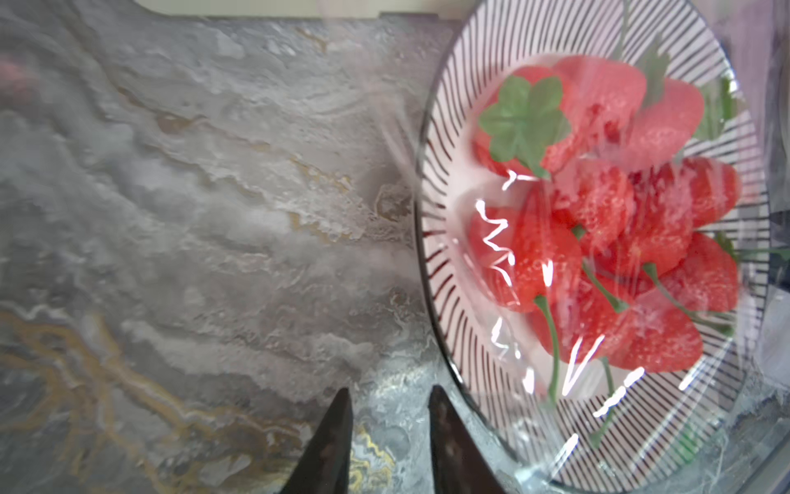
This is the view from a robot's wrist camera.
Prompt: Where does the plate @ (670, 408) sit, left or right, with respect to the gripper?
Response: Right.

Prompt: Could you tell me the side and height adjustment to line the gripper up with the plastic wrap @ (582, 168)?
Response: Approximately 7.3 centimetres right and 6.4 centimetres up.

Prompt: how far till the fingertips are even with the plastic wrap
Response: Still 4.4 centimetres.

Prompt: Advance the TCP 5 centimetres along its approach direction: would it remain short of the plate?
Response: No

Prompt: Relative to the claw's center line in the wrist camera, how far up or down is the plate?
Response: Go 3.8 centimetres down.

